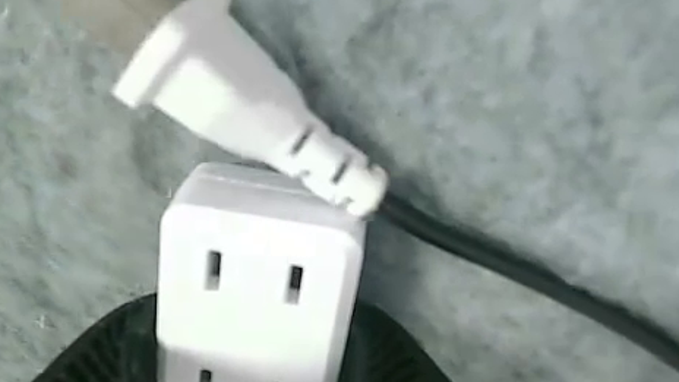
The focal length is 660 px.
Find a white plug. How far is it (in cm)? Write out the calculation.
Pixel: (259, 268)
Edges: (159, 301), (345, 338)
Size in the image = √((345 − 159)² + (338 − 301)²) = 190 px
True size ≈ 3.0 cm
Distance from the camera = focal length × true size / size in the image = 660 × 3.0 / 190 = 10.4 cm
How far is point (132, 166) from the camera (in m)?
0.121
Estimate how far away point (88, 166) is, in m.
0.125
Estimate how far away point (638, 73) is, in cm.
8.4
